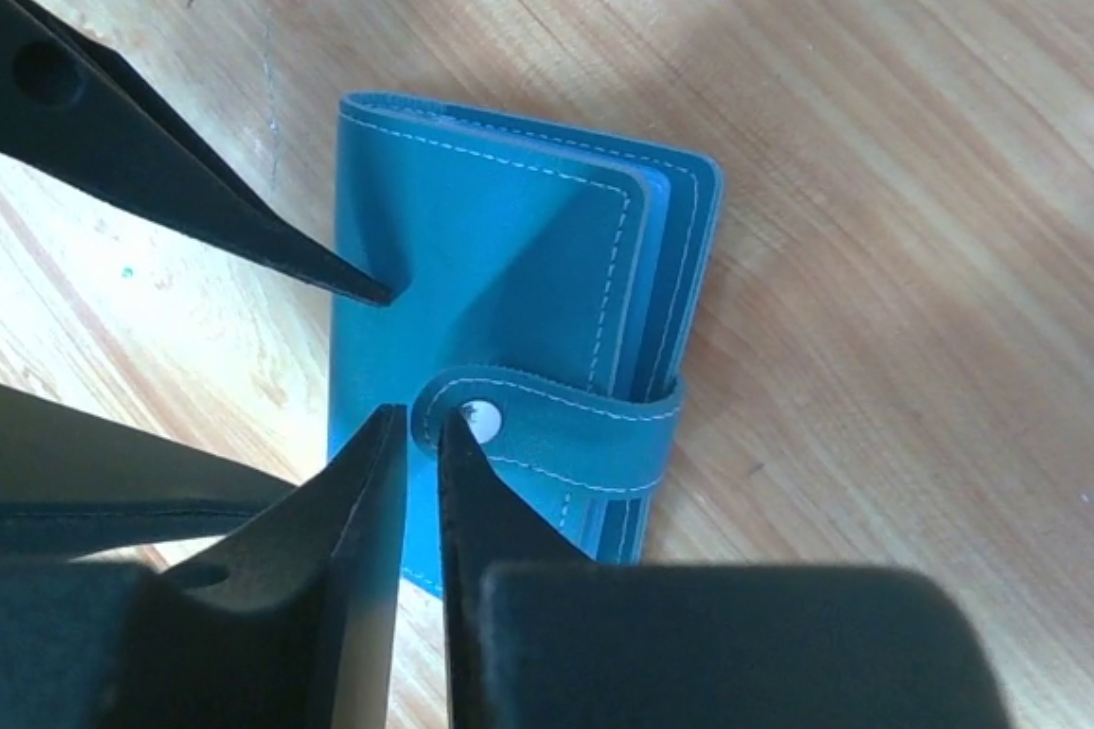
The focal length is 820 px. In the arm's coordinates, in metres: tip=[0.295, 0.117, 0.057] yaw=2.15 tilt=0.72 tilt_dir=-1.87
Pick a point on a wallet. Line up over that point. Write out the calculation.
Wallet: at (527, 226)
Where the gripper would land: (449, 401)
Offset right in the picture: about 0.014 m
Offset up in the picture: about 0.035 m
Picture right, in the arm's axes = (cos(yaw), sin(yaw)) = (cos(2.15), sin(2.15)) = (-0.547, 0.837)
Picture up, in the arm's axes = (-sin(yaw), cos(yaw)) = (-0.837, -0.547)
Move = offset right * picture right + offset up * picture up = 0.014 * (-0.547, 0.837) + 0.035 * (-0.837, -0.547) = (-0.037, -0.007) m
Goal = tip + move = (0.295, 0.117) + (-0.037, -0.007) = (0.258, 0.110) m
Distance to move = sqrt((-0.037)^2 + (-0.007)^2) = 0.038 m
Lined up before the move (within 0.02 m)? 0.038 >= 0.02, so no
